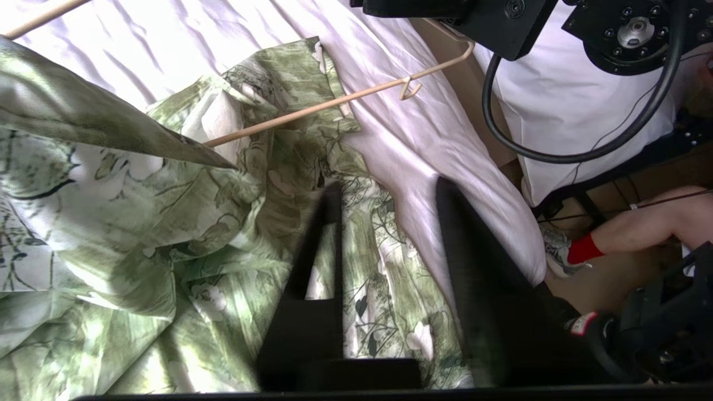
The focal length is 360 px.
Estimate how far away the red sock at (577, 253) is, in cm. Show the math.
Real span ~ 11.2 cm
Edge pixels: (567, 259), (595, 244)
Span in the image = sqrt((595 - 567)**2 + (259 - 244)**2) = 32 px
Distance = focal length * real span / span in the image = 360 * 11.2 / 32 = 126.0 cm
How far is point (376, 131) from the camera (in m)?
0.501
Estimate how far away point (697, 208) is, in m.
1.002
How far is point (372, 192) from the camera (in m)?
0.416
